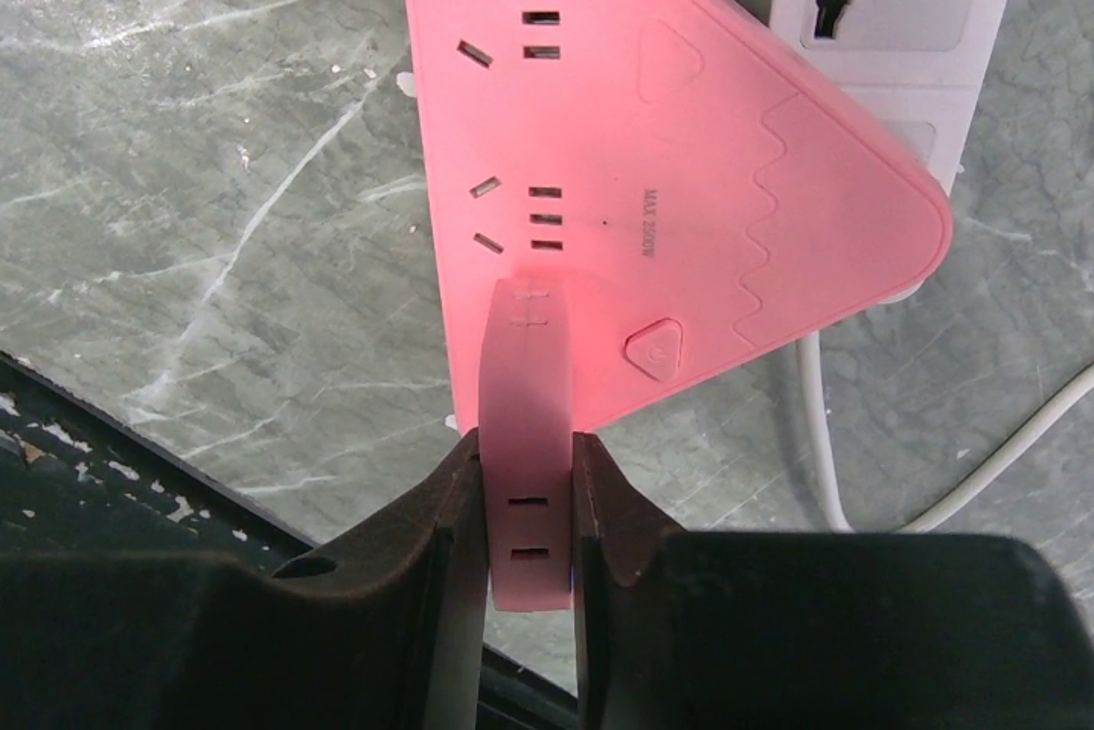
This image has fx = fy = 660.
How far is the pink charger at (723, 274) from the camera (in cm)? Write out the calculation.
Physical size ≈ 11.4 cm
Endpoints: (444, 308), (944, 248)
Size in the image = √((944 - 444)² + (308 - 248)²) = 504 px
Distance = focal length × physical size / size in the image = 660 × 11.4 / 504 = 14.9 cm
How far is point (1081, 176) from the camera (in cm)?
22.3
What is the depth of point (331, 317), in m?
0.195
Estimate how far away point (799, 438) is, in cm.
26.1
